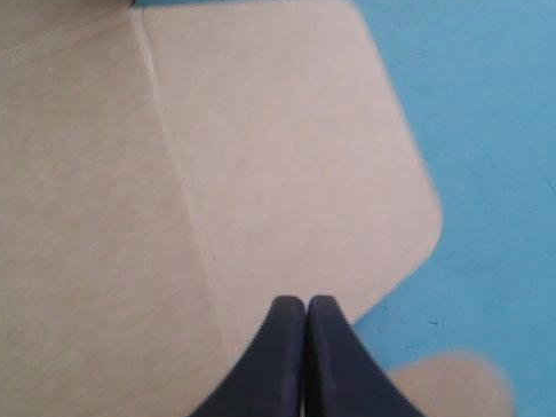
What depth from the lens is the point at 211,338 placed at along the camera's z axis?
263mm

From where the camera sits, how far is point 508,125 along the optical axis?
1.046 ft

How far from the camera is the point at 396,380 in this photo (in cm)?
26.7

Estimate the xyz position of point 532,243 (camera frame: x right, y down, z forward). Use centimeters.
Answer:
(13.4, 1.8, 29.6)

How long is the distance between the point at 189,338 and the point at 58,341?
0.184 feet

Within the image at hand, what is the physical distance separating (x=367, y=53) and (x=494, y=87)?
0.254 ft

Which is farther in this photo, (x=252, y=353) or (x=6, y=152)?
(x=6, y=152)

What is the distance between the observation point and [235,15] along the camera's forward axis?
32.5cm

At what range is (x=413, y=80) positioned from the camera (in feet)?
1.060

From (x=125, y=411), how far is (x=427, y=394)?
0.136 metres

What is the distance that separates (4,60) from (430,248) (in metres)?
0.240

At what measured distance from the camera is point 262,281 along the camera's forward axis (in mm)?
274

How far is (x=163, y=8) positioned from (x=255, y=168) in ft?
0.366

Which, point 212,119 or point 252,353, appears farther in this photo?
point 212,119

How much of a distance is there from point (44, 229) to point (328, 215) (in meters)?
0.137

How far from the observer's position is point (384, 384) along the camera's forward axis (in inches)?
3.38

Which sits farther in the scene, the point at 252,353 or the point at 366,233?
the point at 366,233

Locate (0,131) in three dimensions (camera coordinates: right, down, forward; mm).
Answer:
(-136, -38, 283)

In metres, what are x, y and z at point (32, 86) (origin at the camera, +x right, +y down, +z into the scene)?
(-0.125, -0.062, 0.293)

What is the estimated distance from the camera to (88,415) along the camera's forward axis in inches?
9.79

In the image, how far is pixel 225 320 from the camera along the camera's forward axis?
0.266 m
